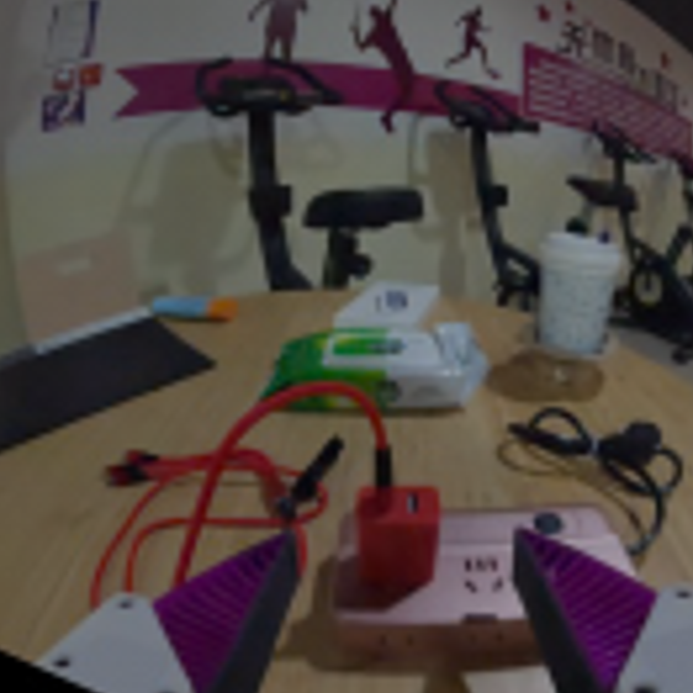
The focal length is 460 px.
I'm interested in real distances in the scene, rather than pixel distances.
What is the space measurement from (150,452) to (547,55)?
308.2cm

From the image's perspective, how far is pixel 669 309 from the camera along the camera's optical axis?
2.478m

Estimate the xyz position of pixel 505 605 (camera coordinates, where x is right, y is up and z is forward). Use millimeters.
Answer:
(72, -123, 185)

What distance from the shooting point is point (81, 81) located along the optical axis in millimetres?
1382

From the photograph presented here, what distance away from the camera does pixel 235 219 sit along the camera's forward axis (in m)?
1.920

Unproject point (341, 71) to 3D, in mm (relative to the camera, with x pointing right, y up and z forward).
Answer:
(-64, 1273, 1874)

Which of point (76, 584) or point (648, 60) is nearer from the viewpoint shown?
point (76, 584)

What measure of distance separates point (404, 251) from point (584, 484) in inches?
84.26

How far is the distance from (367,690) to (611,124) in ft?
12.043

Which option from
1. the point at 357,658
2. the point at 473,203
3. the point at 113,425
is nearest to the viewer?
the point at 357,658

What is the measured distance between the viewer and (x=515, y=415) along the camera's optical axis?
1.336 feet

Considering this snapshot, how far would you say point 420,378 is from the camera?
1.346 feet

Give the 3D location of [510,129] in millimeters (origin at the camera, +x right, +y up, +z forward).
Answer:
(748, 1047, 1935)

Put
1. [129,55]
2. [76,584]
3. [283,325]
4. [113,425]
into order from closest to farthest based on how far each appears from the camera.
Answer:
1. [76,584]
2. [113,425]
3. [283,325]
4. [129,55]

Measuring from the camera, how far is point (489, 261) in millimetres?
2621

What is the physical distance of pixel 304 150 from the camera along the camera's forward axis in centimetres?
195.2

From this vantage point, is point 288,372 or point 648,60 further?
point 648,60

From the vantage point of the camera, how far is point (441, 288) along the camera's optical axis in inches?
99.74

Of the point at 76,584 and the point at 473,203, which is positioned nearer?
the point at 76,584

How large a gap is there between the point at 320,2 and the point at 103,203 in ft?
4.274

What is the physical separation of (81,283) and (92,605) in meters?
1.196

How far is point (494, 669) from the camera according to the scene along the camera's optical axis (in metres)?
0.178

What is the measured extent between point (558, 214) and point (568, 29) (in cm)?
136.6
